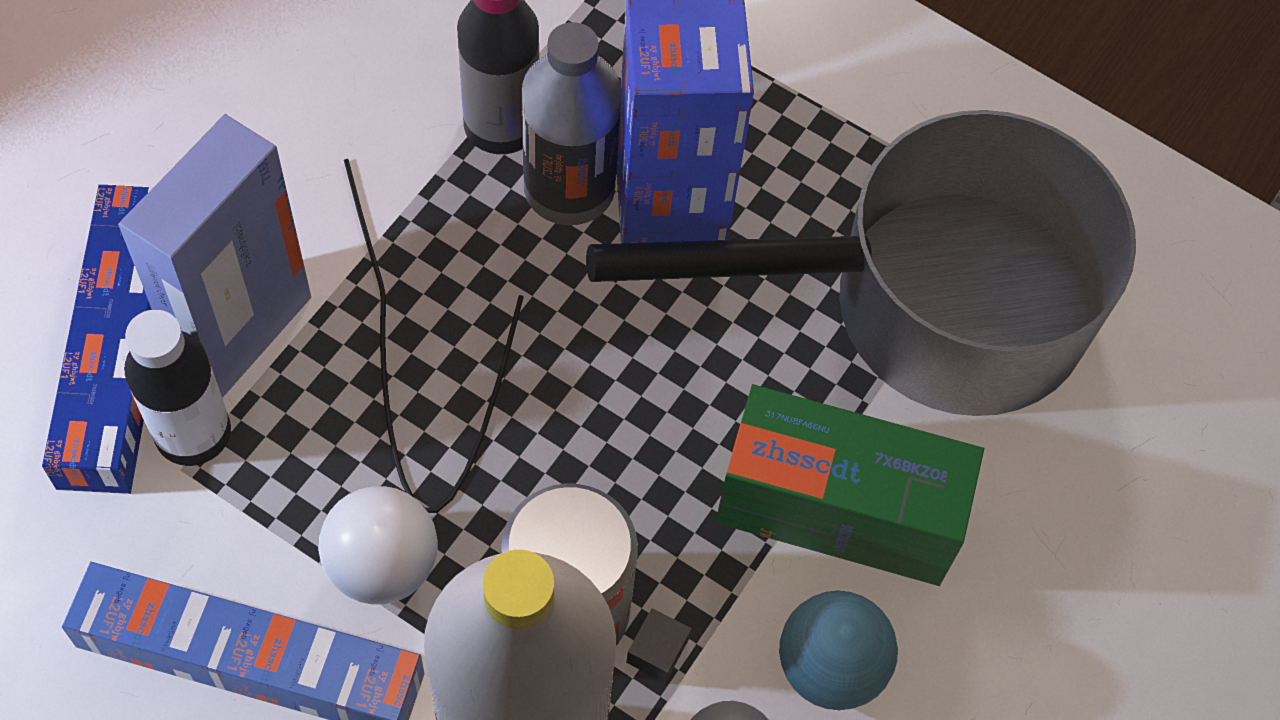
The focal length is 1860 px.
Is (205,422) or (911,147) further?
(911,147)

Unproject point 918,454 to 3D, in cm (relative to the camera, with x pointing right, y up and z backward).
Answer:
(16.2, -5.5, -107.9)

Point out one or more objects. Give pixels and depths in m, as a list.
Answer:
- bottle (520, 642): 0.799 m

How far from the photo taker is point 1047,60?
2474 mm

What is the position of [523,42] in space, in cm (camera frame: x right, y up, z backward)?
(-7.2, 19.7, -115.0)

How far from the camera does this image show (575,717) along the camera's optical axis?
83.7 cm

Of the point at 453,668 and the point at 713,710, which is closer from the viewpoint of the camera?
the point at 453,668

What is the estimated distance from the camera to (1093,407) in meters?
1.18

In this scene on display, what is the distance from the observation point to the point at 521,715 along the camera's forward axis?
2.707ft

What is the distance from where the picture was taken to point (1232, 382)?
119.4 centimetres

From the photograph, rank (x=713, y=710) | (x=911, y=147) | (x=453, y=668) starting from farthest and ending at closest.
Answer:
(x=911, y=147)
(x=713, y=710)
(x=453, y=668)

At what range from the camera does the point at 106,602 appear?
1.05 m

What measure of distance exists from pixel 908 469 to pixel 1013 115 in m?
0.25

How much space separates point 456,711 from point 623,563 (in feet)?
0.62

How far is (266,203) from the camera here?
3.481 ft

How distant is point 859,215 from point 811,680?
0.28m

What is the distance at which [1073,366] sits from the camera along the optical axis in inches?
45.91

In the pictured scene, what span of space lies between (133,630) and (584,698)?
33.5 centimetres
